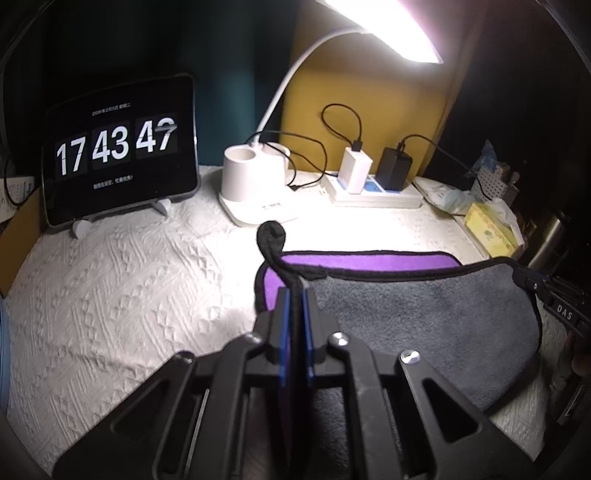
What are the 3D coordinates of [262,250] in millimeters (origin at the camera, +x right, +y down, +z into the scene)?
(-19, 8, 137)

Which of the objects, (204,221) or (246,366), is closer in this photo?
(246,366)

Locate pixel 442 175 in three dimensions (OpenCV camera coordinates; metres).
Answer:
(0.357, -0.151, 0.447)

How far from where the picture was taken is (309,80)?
274 mm

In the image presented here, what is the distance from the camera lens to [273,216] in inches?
11.17

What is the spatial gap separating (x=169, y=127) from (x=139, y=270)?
18.9 centimetres

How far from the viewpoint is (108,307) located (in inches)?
6.04

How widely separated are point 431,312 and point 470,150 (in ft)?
1.622

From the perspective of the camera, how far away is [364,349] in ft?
0.230

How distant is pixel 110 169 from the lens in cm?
21.5

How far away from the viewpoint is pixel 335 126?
0.331 metres

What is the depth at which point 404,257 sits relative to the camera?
0.895 ft

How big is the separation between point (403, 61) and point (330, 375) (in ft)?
1.257

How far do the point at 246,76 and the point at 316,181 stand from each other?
0.684ft

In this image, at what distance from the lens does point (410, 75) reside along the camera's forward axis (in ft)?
0.808

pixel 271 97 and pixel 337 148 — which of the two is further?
pixel 337 148

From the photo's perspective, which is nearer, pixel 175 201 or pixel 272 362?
pixel 272 362
